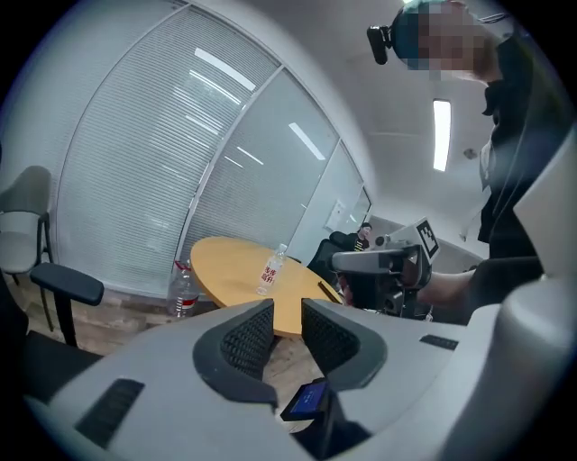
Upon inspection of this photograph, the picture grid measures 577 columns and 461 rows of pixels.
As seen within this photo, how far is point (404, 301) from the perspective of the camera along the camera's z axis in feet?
0.463

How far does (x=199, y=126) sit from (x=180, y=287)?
1.171 meters

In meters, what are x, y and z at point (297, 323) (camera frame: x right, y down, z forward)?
(0.033, 0.328, 0.435)

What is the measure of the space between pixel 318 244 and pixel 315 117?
1.663 m

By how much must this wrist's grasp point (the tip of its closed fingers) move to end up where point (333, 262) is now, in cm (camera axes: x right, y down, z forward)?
(4.6, -1.7, 5.0)

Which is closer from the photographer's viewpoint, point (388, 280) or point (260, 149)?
point (388, 280)

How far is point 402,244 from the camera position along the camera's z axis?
0.156 m

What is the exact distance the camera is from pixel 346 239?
1.477m

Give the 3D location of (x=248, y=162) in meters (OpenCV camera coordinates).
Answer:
(-0.334, -0.582, 1.023)

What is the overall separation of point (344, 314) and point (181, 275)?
1.120 m

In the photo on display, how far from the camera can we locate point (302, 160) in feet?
4.396

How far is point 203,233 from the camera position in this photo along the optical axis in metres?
0.982

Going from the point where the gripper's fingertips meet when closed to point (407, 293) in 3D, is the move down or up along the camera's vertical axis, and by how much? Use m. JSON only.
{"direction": "down", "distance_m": 0.029}

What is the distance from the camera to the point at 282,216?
1417 millimetres

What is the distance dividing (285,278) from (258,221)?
668mm

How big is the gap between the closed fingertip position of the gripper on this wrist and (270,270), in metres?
0.418

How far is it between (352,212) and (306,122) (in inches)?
70.20

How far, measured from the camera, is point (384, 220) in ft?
9.070

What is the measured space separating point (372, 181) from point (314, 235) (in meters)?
2.012

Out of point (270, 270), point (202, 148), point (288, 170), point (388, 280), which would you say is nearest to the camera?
point (388, 280)

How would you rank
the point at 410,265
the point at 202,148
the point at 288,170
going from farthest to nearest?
the point at 288,170, the point at 202,148, the point at 410,265

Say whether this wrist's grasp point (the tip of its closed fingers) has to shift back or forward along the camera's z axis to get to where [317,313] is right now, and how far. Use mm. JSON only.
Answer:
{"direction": "back", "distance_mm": 23}

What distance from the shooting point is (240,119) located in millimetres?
844

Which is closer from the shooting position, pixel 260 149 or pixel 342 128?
pixel 260 149

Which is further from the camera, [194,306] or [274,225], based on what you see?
[274,225]

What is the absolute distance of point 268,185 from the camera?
119.8 cm

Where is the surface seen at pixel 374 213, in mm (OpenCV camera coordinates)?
(2025, -451, 2887)
